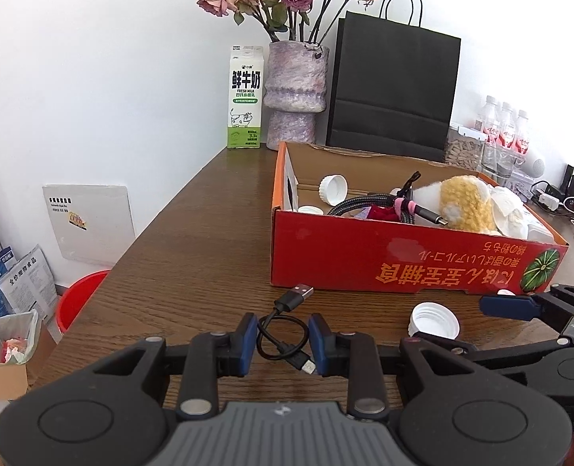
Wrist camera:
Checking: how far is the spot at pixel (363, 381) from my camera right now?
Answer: 6.8cm
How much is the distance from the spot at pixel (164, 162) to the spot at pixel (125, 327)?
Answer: 67.6cm
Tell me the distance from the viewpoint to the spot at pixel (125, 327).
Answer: 19.2cm
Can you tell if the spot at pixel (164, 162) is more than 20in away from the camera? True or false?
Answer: True
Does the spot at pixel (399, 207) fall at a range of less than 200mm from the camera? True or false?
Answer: False
